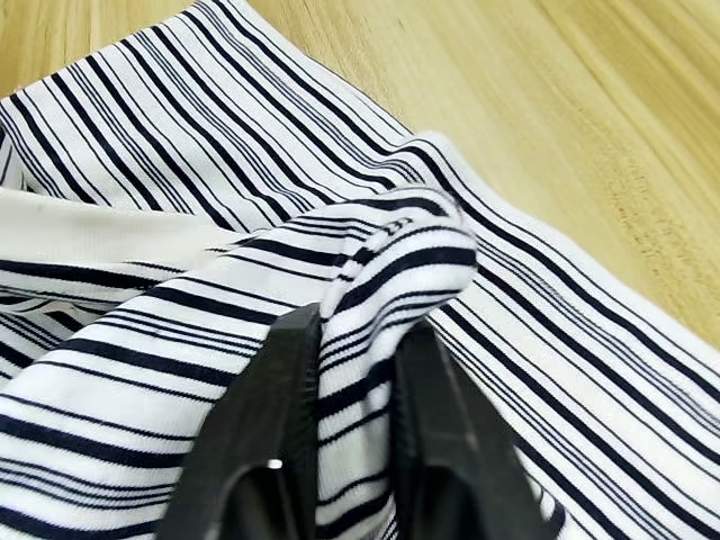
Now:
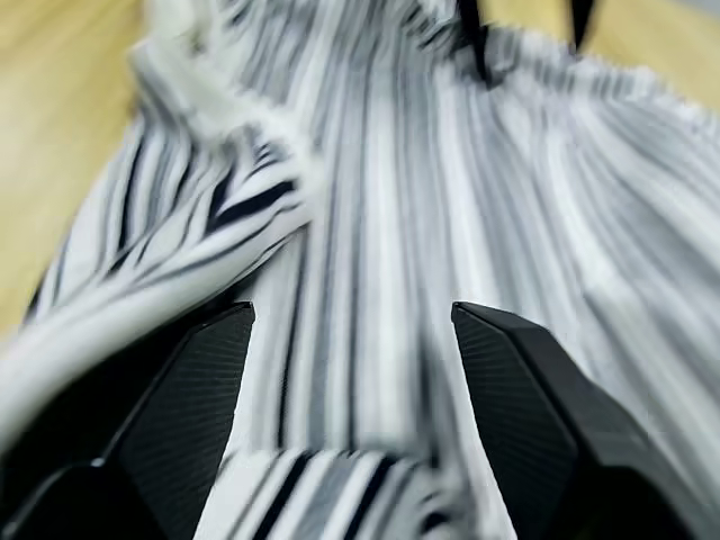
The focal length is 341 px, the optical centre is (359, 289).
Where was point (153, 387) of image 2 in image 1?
on the gripper
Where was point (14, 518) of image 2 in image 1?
on the gripper
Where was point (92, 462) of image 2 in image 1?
on the gripper
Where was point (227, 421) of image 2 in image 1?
on the gripper
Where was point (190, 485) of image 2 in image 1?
on the gripper
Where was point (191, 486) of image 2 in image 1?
on the gripper
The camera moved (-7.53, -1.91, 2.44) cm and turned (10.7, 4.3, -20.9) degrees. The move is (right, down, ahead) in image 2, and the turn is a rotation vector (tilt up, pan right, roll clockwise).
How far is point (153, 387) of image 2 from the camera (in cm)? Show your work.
Match in image 1: it moves with the camera, so can't triangulate
Estimated depth ≈ 5.6 cm
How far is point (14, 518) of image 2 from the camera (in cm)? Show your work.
Match in image 1: it moves with the camera, so can't triangulate
Estimated depth ≈ 4.1 cm
